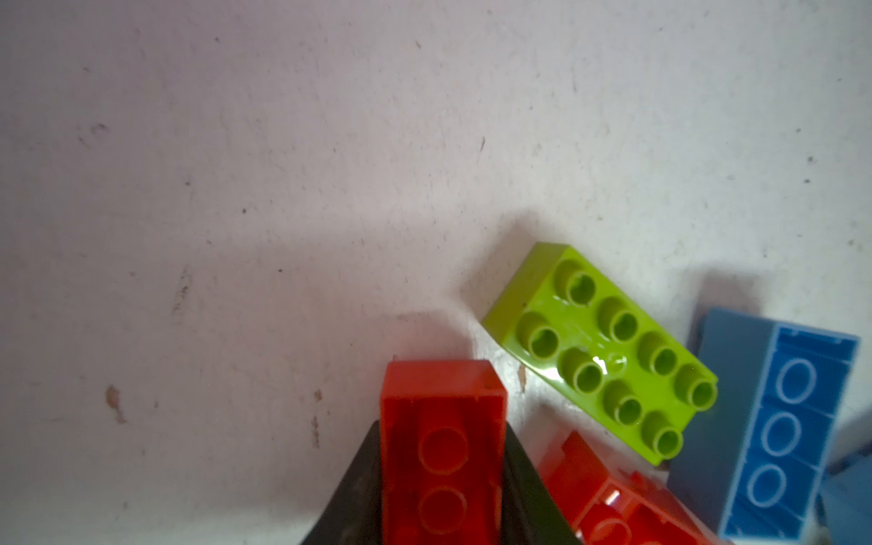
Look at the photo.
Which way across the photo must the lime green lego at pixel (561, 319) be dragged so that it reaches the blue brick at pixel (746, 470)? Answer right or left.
right
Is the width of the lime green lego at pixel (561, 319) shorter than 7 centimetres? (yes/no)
Yes.
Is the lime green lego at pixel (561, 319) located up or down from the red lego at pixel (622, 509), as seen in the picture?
up
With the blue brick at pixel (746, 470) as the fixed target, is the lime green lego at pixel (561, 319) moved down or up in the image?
down
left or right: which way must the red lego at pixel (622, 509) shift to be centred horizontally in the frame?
left
